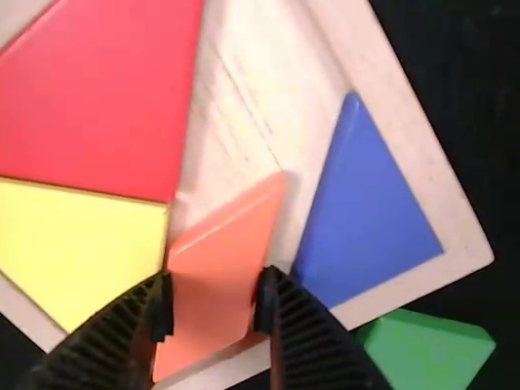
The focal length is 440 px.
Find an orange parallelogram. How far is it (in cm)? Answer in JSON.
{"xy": [222, 253], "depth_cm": 11.7}
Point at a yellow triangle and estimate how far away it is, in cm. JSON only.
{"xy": [57, 239], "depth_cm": 11.6}
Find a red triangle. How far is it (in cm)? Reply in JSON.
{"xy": [82, 93], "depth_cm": 9.9}
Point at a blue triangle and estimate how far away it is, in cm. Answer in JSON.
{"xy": [369, 205], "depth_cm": 10.9}
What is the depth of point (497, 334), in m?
0.134
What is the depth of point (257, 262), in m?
0.118
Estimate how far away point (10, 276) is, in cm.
12.3
